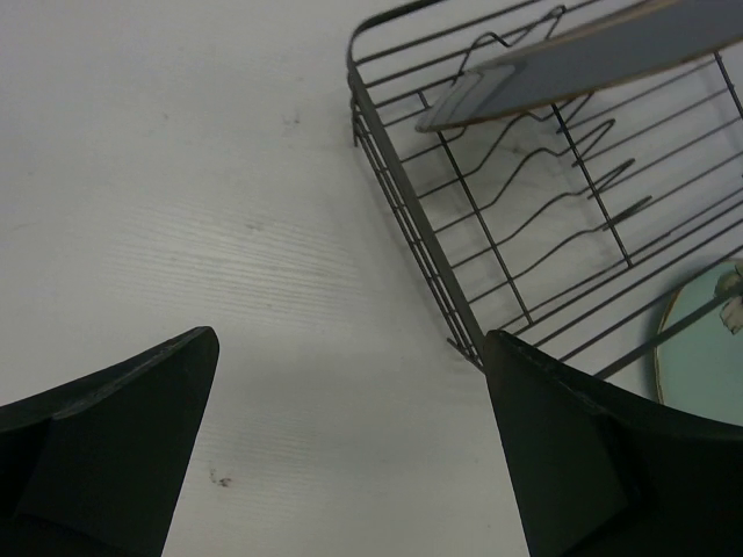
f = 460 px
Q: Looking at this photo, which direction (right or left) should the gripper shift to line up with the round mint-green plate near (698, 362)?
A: Right.
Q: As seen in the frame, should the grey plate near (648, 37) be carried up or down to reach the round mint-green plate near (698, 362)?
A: Down.
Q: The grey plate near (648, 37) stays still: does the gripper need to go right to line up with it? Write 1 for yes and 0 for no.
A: 1
